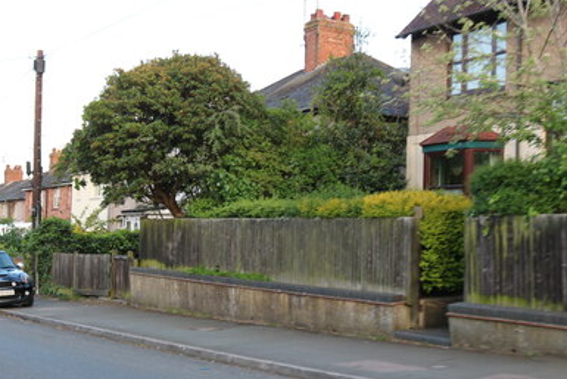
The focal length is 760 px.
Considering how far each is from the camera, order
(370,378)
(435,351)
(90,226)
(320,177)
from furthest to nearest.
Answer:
(90,226)
(320,177)
(435,351)
(370,378)

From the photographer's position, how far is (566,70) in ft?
38.7

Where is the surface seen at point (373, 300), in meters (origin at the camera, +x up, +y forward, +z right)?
(-1.85, 12.63, 1.51)

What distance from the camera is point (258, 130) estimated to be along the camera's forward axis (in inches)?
901

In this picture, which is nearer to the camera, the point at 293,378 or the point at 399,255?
the point at 293,378

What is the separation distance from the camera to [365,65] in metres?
22.1

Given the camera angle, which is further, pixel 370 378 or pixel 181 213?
pixel 181 213

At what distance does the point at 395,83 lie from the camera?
2700 centimetres

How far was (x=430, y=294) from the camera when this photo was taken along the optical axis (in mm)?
12866

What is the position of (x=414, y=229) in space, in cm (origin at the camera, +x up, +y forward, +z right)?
(-66, 1259, 219)

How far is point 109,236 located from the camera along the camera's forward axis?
24.9m

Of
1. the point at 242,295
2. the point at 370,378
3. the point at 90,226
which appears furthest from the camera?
the point at 90,226

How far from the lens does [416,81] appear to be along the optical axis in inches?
670

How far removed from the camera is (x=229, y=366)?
10884 mm

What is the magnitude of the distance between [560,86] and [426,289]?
4.08 m

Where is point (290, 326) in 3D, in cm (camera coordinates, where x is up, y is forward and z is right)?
(-262, 1442, 14)

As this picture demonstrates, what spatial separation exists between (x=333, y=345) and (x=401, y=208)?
266cm

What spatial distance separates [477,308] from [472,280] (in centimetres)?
65

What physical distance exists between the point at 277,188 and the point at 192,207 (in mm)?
3006

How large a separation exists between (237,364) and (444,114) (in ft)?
15.4

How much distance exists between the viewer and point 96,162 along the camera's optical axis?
2309 cm

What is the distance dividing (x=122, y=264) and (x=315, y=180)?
239 inches

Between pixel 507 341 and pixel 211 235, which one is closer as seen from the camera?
pixel 507 341
